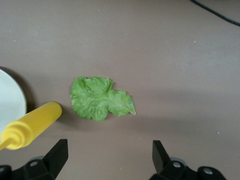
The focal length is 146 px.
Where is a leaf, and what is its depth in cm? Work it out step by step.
Location: (100, 98)
Edges: (71, 103), (125, 92)
Apparent span = sqrt((125 - 71)**2 + (103 - 92)**2) = 55 px
Actual span ~ 14.1 cm
Distance = focal length * actual span / apparent span = 146 * 14.1 / 55 = 37.4 cm
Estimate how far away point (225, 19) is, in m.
0.335
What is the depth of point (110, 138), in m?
0.390
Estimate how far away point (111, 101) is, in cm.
35.8
